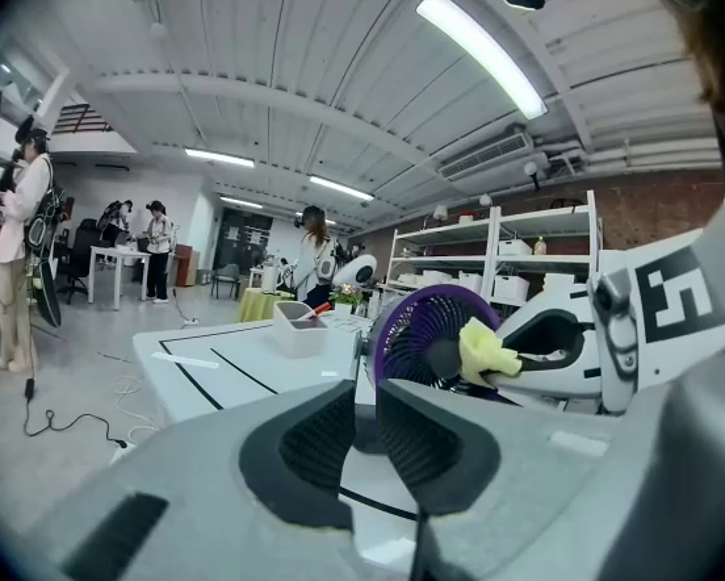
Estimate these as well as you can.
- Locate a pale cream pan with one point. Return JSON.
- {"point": null}
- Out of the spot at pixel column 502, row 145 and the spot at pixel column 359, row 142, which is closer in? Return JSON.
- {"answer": "spot at pixel column 502, row 145"}
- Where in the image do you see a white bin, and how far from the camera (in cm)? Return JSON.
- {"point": [298, 331], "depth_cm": 37}
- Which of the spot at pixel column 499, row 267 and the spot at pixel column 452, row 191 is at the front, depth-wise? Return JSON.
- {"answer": "spot at pixel column 499, row 267"}
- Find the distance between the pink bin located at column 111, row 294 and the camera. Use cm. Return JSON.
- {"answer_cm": null}
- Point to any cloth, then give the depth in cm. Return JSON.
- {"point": [485, 350], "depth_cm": 14}
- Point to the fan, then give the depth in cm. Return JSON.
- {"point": [419, 339], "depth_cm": 19}
